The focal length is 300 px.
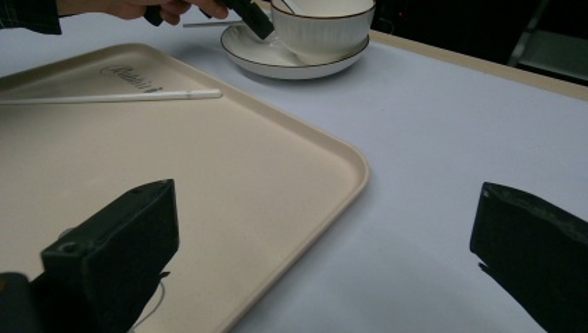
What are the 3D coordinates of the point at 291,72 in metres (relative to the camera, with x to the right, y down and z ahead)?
(-0.002, -0.097, 0.313)

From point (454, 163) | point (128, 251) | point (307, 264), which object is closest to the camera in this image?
point (128, 251)

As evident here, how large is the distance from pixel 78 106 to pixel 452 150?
0.362 m

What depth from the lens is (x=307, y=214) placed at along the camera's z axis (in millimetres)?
205

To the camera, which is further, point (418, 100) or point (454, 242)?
point (418, 100)

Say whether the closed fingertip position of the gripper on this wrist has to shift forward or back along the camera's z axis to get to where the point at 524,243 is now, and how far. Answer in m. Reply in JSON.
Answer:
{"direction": "back", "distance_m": 0.039}

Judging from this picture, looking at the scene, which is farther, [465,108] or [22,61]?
[22,61]

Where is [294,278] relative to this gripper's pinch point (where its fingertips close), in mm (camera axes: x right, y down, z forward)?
(-8, 58, 62)

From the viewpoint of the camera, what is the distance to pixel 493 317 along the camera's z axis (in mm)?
157

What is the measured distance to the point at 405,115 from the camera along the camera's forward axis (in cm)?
29.0

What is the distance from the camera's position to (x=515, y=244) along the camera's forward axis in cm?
7.6

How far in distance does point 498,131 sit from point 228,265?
0.849 feet

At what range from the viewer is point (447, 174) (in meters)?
0.234

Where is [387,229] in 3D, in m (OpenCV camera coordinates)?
(0.062, 0.042, 0.198)

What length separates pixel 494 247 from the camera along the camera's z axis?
0.082 m

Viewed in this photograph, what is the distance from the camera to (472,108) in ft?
0.971

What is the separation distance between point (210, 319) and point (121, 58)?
1.188 ft

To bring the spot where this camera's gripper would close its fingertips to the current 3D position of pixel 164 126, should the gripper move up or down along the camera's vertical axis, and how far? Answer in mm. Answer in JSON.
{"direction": "up", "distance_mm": 43}

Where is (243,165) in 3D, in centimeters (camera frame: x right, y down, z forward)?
(-4.0, 0.0, 23.9)

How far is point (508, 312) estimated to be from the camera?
0.520 ft

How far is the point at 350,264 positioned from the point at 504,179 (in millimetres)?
144

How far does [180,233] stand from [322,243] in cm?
9.1

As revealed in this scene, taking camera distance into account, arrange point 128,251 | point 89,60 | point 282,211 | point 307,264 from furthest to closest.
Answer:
point 89,60, point 282,211, point 307,264, point 128,251

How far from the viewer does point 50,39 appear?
1.455 ft

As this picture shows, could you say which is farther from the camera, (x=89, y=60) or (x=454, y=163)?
(x=89, y=60)

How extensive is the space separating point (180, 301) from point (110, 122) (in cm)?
20.1

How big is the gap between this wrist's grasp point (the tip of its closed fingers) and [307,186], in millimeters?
110
